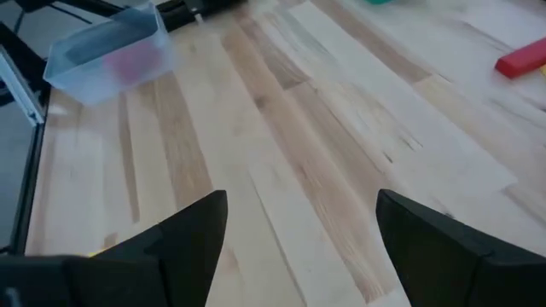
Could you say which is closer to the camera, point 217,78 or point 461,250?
point 461,250

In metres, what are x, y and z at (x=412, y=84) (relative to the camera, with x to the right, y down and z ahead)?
(0.166, -0.086, 0.335)

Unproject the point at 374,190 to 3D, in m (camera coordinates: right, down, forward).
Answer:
(0.096, 0.035, 0.272)

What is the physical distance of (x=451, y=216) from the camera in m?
0.244

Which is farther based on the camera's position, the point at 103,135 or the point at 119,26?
the point at 119,26

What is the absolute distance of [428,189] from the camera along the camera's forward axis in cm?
26.1

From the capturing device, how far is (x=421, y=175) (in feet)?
0.886

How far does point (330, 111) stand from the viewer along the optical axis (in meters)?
0.340

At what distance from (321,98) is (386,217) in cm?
27.6

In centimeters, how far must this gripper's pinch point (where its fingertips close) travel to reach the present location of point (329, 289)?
15.9

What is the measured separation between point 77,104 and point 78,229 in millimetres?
254

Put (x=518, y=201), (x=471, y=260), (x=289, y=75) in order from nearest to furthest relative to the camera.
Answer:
(x=471, y=260)
(x=518, y=201)
(x=289, y=75)

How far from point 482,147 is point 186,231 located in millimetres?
305

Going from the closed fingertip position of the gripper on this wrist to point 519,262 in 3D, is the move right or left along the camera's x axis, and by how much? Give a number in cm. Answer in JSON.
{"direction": "right", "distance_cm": 3.8}

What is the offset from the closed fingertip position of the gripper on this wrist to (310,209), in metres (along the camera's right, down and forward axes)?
(0.024, 0.035, 0.167)

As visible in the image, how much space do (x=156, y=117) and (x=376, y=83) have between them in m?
0.310

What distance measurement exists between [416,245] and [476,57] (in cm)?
36.1

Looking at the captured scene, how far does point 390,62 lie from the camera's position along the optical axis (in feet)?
1.196

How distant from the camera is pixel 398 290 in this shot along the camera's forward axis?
0.221 meters

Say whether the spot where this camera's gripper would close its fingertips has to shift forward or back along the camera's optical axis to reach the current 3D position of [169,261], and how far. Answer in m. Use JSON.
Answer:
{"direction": "back", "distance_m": 0.046}

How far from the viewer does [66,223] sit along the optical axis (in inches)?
13.15

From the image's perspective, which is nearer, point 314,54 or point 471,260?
point 471,260

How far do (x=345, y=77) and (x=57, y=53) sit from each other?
481 mm

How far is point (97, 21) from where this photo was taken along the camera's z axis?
49.3cm

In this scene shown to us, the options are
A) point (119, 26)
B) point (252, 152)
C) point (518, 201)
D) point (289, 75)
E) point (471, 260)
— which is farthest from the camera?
point (119, 26)

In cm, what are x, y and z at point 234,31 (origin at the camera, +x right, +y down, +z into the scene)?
(-7.5, -21.9, 49.0)

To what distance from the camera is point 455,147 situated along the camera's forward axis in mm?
279
